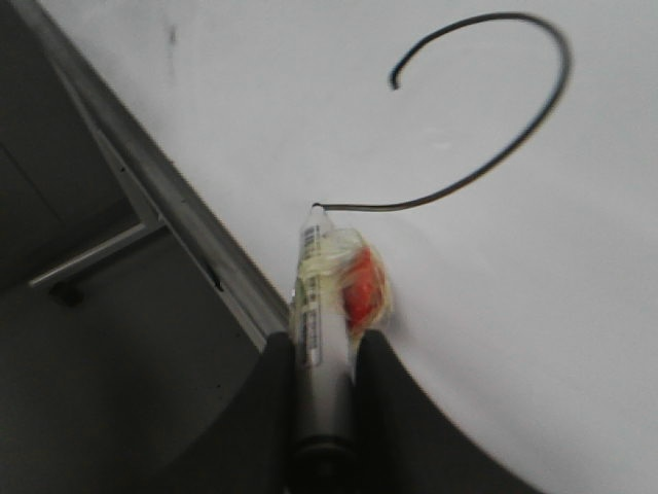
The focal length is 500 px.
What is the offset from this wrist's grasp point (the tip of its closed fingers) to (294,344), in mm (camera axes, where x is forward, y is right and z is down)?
(-11, -9, -9)

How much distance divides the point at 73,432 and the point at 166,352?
0.741 feet

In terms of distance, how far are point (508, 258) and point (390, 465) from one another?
11.6cm

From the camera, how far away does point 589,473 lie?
0.477 ft

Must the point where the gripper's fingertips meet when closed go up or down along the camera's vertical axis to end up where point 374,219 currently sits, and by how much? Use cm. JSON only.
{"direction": "up", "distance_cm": 3.8}

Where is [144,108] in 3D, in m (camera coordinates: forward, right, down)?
(0.277, -0.103, -0.070)

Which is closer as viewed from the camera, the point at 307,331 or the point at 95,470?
the point at 307,331

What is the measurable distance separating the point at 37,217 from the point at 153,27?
0.98 metres

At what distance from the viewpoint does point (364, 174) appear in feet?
0.67

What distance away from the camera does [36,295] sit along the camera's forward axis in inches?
46.50

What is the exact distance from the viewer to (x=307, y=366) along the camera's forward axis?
0.10 m

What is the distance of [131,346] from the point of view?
1099 millimetres

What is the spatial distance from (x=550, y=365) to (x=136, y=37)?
0.893 feet

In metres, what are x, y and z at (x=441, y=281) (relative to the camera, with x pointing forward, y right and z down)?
(0.175, 0.038, 0.016)

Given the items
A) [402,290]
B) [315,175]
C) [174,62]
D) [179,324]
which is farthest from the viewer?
[179,324]

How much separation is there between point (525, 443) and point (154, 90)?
0.24 metres

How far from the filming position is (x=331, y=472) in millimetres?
85

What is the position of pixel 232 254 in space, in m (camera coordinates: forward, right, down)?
(0.233, -0.046, 0.009)

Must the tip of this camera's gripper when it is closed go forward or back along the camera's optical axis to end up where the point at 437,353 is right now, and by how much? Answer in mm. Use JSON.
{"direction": "forward", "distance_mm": 56}

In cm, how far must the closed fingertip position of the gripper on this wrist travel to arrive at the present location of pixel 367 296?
2.8

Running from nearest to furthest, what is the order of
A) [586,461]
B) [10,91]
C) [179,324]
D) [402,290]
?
[586,461] < [402,290] < [10,91] < [179,324]

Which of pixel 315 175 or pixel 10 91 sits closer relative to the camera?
pixel 315 175

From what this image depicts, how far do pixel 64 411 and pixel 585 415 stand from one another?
3.697 feet

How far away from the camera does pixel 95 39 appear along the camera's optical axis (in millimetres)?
310

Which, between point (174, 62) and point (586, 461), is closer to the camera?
point (586, 461)

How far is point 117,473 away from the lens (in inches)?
37.95

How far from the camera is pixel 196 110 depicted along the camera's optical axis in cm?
25.7
